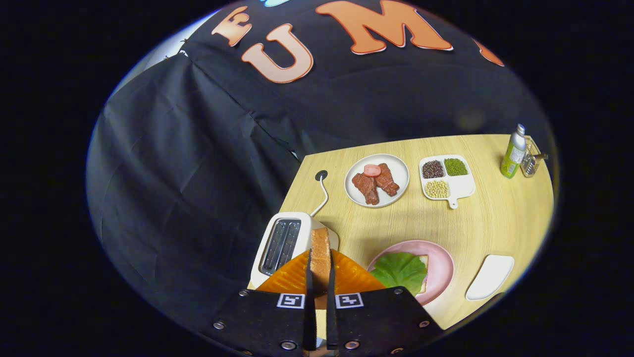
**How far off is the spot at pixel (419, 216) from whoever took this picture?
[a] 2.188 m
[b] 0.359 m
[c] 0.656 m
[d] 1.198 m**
b

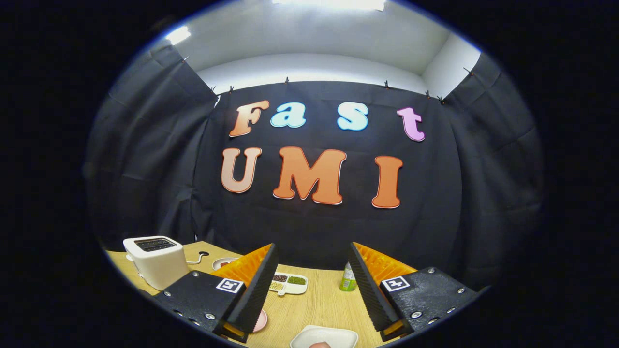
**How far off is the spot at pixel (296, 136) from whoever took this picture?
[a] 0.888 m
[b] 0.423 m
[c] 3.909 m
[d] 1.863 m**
a

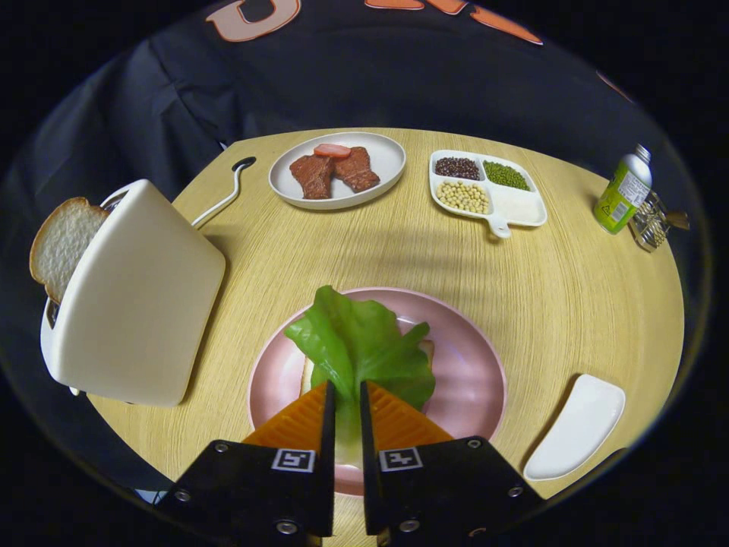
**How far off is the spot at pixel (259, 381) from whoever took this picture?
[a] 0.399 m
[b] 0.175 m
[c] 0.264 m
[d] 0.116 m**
b

